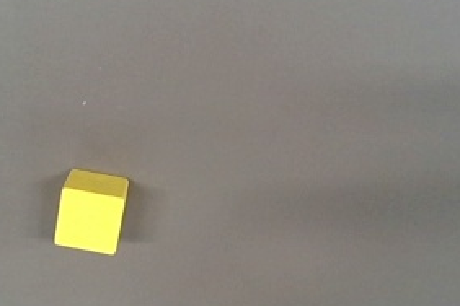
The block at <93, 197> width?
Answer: about 48 mm
